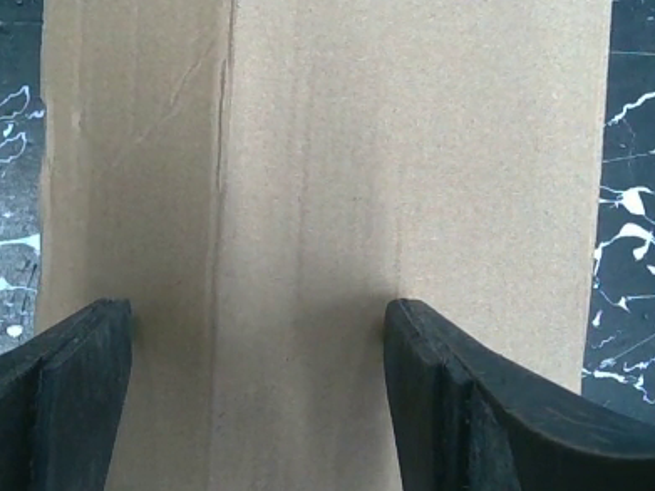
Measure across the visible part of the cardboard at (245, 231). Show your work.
Physical size ≈ 13.2 cm
Edge pixels: (44, 227), (591, 238)
Size in pixels = √((591 − 44)² + (238 − 227)²) = 547 px
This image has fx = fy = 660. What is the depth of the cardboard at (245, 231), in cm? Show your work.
Depth = focal length × physical size / size in pixels = 660 × 13.2 / 547 = 15.9 cm
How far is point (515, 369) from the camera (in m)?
0.10
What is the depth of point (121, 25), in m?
0.15
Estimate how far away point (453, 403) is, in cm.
10.0
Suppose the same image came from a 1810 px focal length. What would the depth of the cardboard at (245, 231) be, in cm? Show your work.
Depth = focal length × physical size / size in pixels = 1810 × 13.2 / 547 = 43.7 cm
